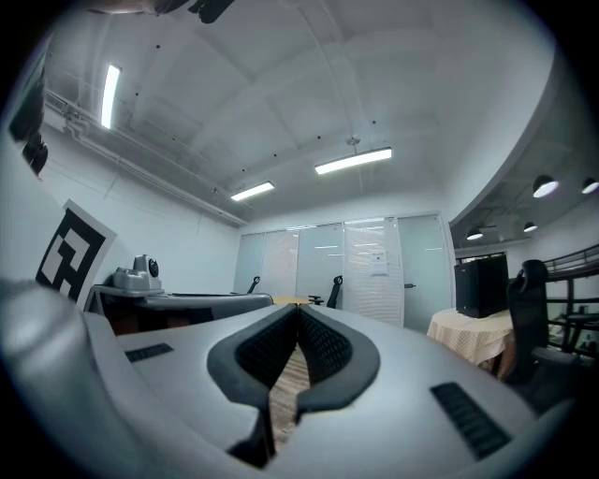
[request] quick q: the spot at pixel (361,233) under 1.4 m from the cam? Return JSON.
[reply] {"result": false}
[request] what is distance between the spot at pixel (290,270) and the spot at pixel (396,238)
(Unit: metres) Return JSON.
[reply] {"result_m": 2.31}
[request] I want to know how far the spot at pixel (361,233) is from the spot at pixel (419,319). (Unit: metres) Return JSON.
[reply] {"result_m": 1.94}
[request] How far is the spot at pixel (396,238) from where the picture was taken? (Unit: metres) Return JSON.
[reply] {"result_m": 2.36}
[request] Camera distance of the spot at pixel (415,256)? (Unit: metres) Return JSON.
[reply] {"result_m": 2.13}
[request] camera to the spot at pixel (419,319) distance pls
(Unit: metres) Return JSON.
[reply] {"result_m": 1.80}
